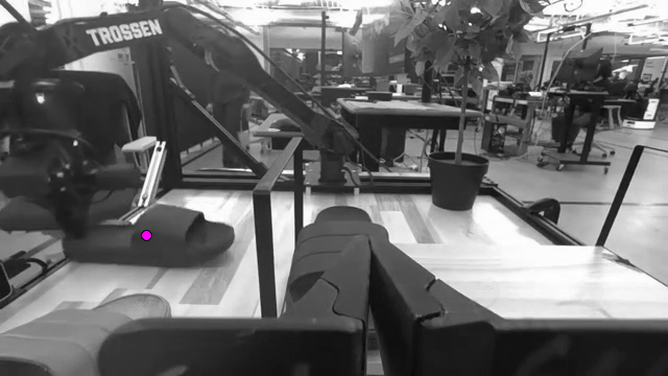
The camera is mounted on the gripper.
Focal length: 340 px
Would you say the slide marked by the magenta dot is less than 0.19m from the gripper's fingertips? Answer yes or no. no
